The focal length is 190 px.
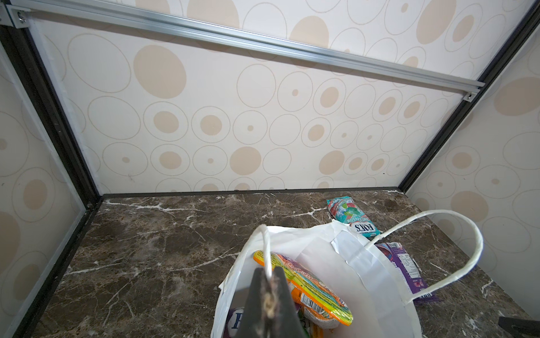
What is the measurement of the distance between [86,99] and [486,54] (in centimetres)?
112.2

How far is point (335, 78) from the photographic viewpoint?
1.764 feet

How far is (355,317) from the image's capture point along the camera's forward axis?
0.258 metres

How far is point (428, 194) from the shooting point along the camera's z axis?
819mm

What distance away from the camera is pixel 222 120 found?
52.9 cm

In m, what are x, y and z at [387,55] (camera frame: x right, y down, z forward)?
(0.326, -0.295, 0.532)

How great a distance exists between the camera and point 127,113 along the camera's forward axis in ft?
1.493

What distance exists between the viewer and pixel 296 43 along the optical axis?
43.5 cm

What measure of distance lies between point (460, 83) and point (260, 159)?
2.241 ft

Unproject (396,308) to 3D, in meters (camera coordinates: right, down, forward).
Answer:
(0.149, 0.153, 0.224)

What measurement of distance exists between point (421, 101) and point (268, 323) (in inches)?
32.68

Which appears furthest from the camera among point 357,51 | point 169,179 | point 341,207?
point 341,207

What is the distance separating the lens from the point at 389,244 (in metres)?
0.563

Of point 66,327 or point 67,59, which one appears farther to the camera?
point 67,59

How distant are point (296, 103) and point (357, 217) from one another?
38.5 cm

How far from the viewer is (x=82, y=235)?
17.25 inches

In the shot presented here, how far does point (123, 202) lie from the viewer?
20.68 inches

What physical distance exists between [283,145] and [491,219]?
28.90 inches

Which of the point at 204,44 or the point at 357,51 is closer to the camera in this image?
the point at 204,44

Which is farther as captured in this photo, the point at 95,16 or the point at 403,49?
the point at 403,49

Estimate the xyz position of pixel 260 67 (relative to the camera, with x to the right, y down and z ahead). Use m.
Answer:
(-0.024, -0.236, 0.472)

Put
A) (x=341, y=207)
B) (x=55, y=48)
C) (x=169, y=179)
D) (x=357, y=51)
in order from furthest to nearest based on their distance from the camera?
(x=341, y=207) → (x=169, y=179) → (x=357, y=51) → (x=55, y=48)

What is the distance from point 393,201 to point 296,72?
2.100 feet
